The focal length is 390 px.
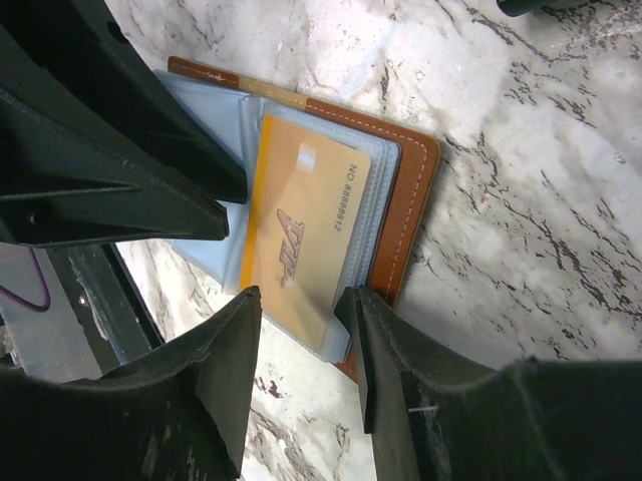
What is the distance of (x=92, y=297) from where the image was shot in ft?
1.196

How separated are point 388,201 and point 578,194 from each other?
5.4cm

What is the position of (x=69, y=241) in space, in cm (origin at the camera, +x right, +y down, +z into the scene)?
(-9.9, -0.1, 15.2)

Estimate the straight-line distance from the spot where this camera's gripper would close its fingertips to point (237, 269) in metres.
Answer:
0.053

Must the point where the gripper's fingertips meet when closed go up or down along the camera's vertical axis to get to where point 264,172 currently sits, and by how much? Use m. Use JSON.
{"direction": "up", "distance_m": 0.049}

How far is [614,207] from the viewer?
0.098 m

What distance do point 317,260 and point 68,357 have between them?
456mm

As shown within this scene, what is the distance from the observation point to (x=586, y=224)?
0.103 meters

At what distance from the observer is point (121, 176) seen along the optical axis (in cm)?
13.8

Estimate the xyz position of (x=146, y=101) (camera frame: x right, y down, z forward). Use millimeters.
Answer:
(-71, -57, 157)

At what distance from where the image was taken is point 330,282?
151 mm

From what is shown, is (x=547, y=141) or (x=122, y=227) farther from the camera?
(x=122, y=227)

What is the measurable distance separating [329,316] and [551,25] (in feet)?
0.380

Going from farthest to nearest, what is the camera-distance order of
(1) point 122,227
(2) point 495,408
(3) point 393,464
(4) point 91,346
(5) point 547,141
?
(4) point 91,346, (1) point 122,227, (5) point 547,141, (3) point 393,464, (2) point 495,408

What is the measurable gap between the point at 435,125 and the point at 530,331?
0.228 ft

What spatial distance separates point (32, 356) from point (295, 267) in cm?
64.6

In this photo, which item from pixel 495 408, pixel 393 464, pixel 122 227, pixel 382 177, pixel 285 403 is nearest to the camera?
pixel 495 408

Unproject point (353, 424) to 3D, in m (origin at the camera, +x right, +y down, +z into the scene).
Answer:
(0.013, 0.082, 0.177)

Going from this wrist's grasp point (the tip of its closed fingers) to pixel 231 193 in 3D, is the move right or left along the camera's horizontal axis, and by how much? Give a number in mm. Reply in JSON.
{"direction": "left", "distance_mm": 36}

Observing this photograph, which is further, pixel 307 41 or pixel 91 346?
pixel 91 346

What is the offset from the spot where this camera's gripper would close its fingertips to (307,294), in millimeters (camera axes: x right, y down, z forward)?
(-1, 1, 11)

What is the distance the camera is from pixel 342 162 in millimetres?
136

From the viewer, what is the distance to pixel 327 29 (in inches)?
5.58

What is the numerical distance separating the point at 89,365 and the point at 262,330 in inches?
12.44

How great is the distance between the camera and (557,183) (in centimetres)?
10.6

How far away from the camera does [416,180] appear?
0.127 meters

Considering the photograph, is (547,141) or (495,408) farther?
(547,141)
